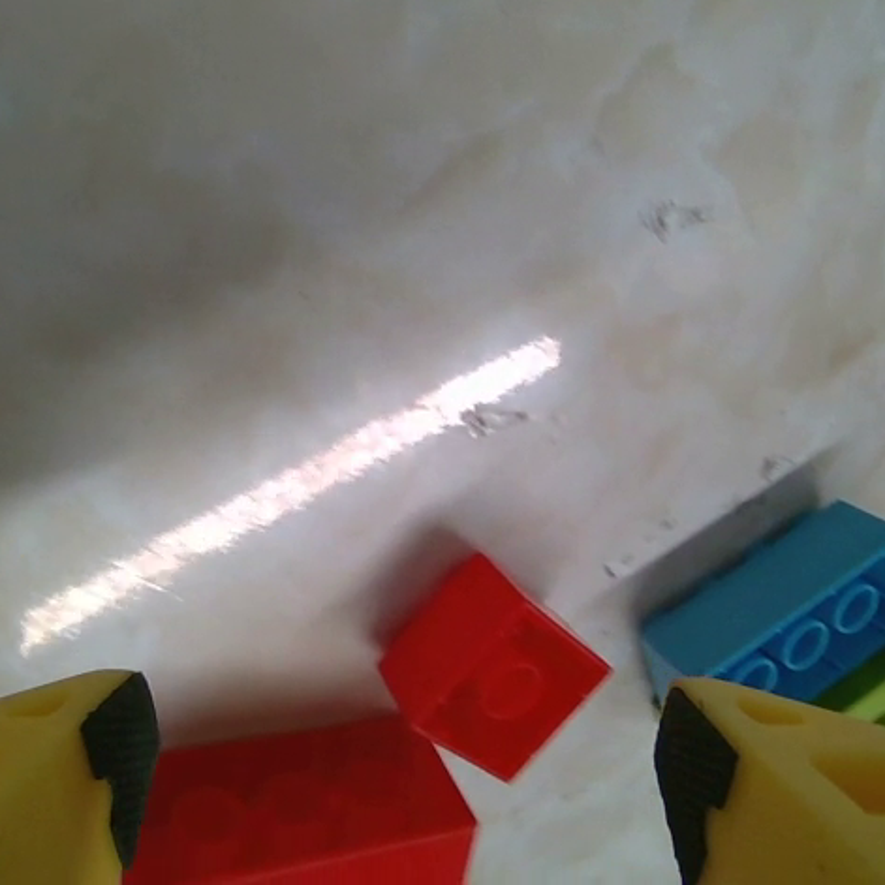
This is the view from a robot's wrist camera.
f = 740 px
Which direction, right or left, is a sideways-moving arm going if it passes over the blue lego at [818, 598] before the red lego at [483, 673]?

left

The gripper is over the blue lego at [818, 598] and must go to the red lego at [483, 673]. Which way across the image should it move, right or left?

left

